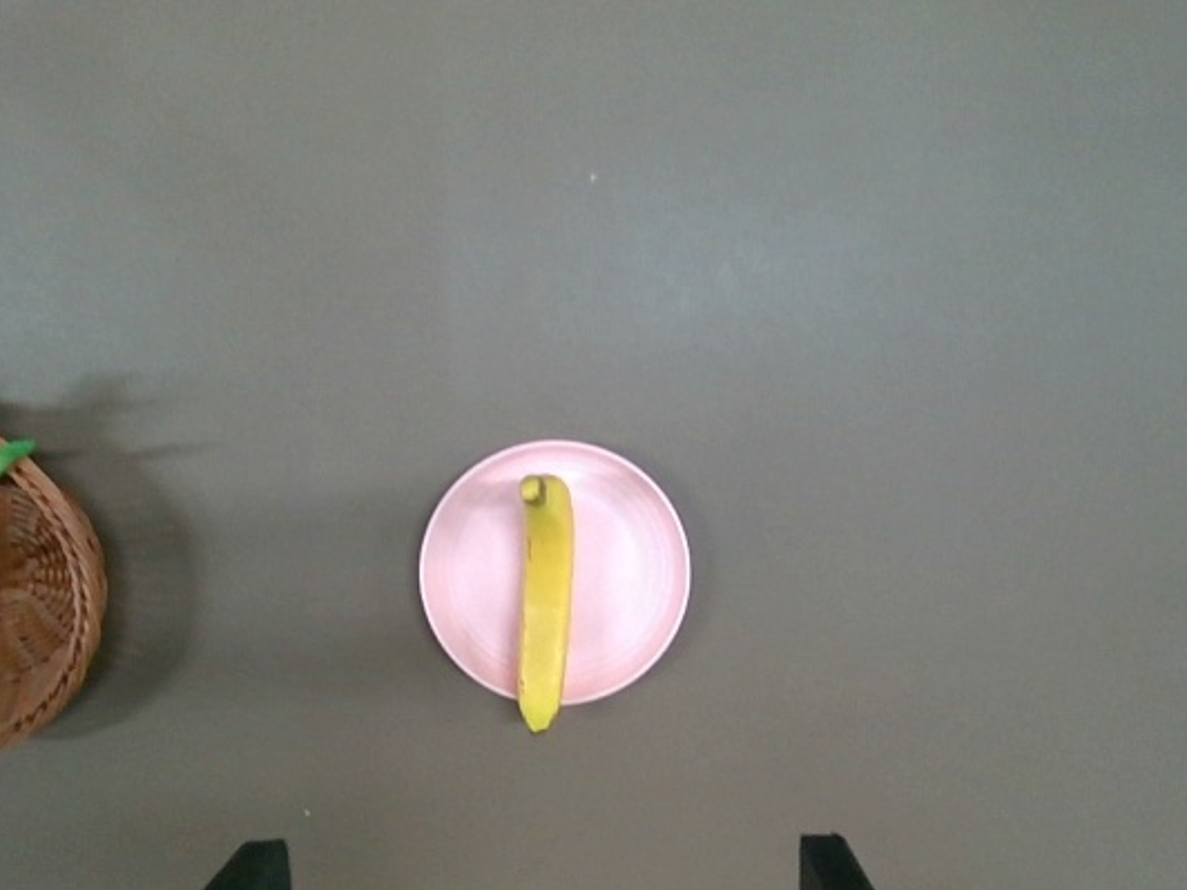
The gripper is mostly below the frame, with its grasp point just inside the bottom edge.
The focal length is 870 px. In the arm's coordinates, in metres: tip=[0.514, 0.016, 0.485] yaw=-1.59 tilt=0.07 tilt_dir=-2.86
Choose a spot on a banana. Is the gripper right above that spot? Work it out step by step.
Banana: pixel (545, 491)
Where the gripper would land: (568, 510)
Offset right in the picture ≈ -0.015 m
Offset up in the picture ≈ 0.017 m
Picture right, in the arm's axes = (cos(yaw), sin(yaw)) = (cos(-1.59), sin(-1.59)) = (-0.019, -1.000)
Picture up, in the arm's axes = (-sin(yaw), cos(yaw)) = (1.000, -0.019)
Move = offset right × picture right + offset up × picture up = -0.015 × (-0.019, -1.000) + 0.017 × (1.000, -0.019) = (0.017, 0.015) m
Goal = tip + move = (0.514, 0.016) + (0.017, 0.015) = (0.531, 0.031) m
Length of the move = √(0.017² + 0.015²) = 0.023 m
Lined up (within 0.02 m)? 0.023 ≥ 0.02, so no
